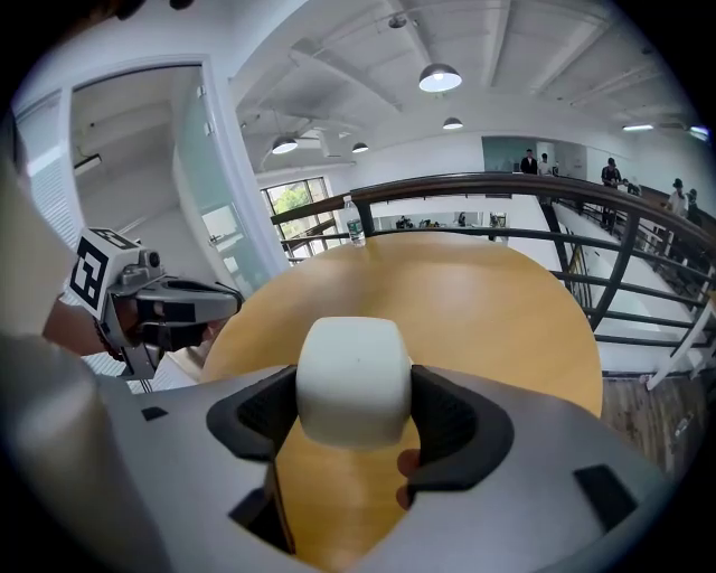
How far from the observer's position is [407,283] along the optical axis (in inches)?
17.08

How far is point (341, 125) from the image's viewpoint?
3.568 metres

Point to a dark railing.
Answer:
(527, 184)

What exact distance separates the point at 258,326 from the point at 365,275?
1.119 feet

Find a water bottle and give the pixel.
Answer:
[354,221]

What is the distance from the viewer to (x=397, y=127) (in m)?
4.354

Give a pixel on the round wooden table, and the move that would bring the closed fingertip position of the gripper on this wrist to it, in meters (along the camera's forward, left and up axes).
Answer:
(492, 302), offset (0.196, -0.296, 0.009)

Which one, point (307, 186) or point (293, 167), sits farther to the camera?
point (307, 186)

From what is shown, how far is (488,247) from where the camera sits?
1.605ft

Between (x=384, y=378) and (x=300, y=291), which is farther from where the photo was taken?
(x=300, y=291)

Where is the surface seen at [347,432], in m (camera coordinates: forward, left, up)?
(0.063, 0.005, -0.070)

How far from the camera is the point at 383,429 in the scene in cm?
6.1

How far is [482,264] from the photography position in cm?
42.2

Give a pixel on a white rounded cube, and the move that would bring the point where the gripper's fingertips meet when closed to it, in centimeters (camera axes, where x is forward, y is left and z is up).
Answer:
(354, 378), offset (-3.8, -0.5, 1.0)

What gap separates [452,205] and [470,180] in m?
5.323

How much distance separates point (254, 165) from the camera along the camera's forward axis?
296.4cm

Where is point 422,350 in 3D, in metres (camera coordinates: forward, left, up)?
(0.265, -0.110, -0.117)

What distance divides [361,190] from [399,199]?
7.83 inches

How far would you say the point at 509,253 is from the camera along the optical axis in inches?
16.95

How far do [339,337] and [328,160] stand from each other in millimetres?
6527

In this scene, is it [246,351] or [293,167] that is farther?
[293,167]
